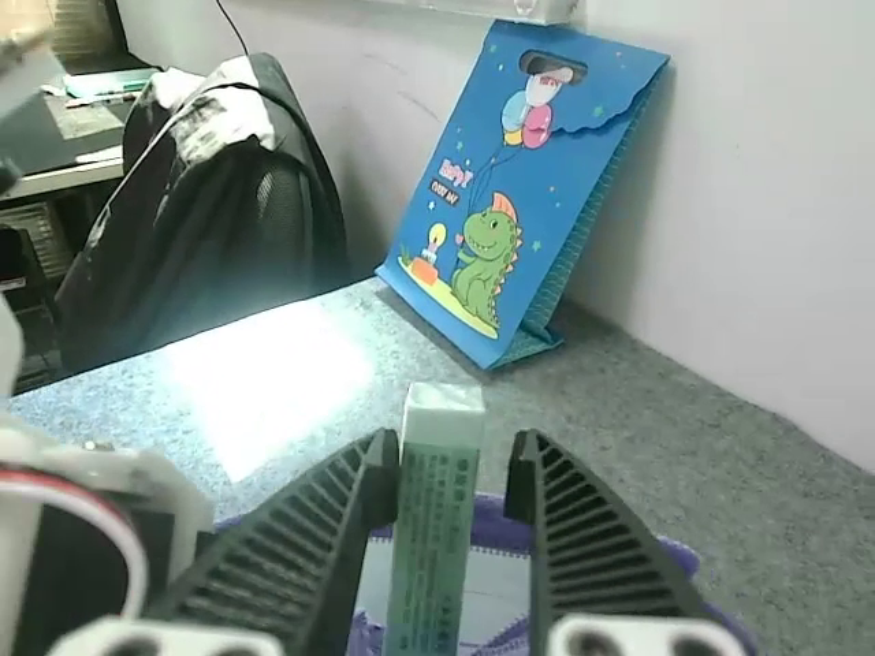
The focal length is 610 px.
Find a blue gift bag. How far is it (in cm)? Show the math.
Position in the image: (527, 178)
Edges: (453, 344), (574, 29)
Size in the image = √((574 − 453)² + (344 − 29)²) = 337 px
True size ≈ 27.6 cm
Depth = focal length × true size / size in the image = 610 × 27.6 / 337 = 50.0 cm
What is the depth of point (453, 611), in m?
0.134
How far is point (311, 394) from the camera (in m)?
0.488
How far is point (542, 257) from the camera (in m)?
0.490
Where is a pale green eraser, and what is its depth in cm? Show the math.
Position in the image: (434, 533)
Edges: (397, 517), (472, 524)
Size in the image = √((472 − 397)² + (524 − 517)²) = 75 px
True size ≈ 1.6 cm
Depth = focal length × true size / size in the image = 610 × 1.6 / 75 = 13.0 cm
